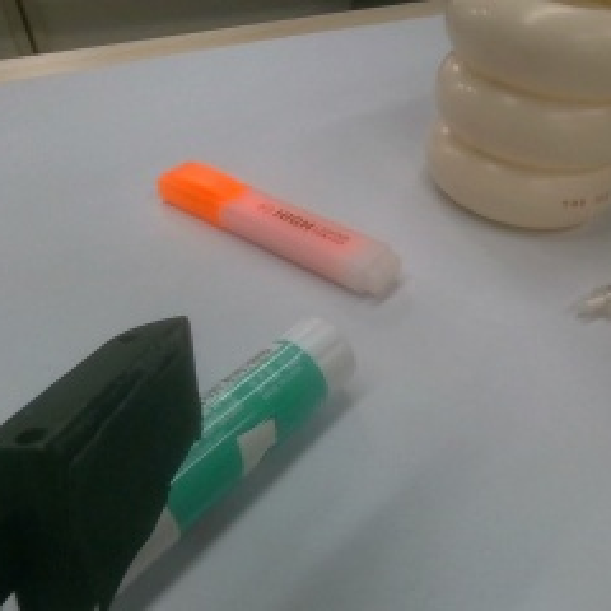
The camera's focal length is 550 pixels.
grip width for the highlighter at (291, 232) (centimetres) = 2.2
